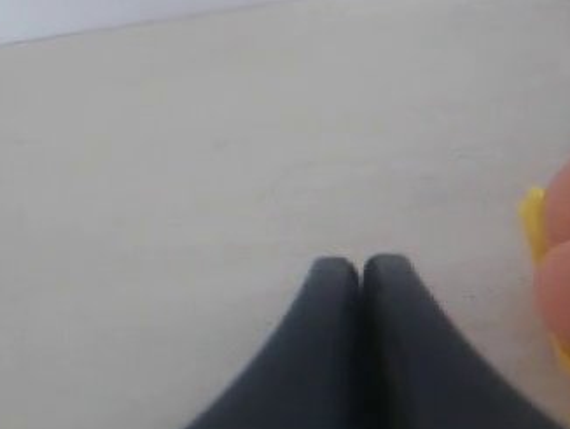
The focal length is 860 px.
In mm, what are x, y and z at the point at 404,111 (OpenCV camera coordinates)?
(72, -62, 509)

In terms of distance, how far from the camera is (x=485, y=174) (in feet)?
1.451

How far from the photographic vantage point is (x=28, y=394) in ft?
1.279

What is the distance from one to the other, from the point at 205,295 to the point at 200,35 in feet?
0.952

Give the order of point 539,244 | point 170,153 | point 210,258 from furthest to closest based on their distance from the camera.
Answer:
point 170,153 → point 210,258 → point 539,244

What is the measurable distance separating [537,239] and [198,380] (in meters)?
0.154

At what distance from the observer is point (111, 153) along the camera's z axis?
0.536 m

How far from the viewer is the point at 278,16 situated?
65.5 cm

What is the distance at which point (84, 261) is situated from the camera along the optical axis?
455mm

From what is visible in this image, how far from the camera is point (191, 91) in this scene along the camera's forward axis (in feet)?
1.906

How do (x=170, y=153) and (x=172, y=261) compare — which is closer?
(x=172, y=261)

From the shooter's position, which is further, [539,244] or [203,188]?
[203,188]

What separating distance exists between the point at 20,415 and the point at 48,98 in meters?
0.287

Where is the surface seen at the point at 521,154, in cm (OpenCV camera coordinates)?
(12.6, -3.1, 44.9)

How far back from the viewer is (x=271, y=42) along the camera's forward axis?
0.621 m

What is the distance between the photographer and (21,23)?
2.256 feet

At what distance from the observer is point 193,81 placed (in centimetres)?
59.2

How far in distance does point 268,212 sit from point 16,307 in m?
0.129

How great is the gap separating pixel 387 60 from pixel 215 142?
133mm

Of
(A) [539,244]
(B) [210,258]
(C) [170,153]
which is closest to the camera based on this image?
(A) [539,244]

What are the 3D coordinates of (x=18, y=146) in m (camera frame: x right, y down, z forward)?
(-0.169, -0.045, 0.568)

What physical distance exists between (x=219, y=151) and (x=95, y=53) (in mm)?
194
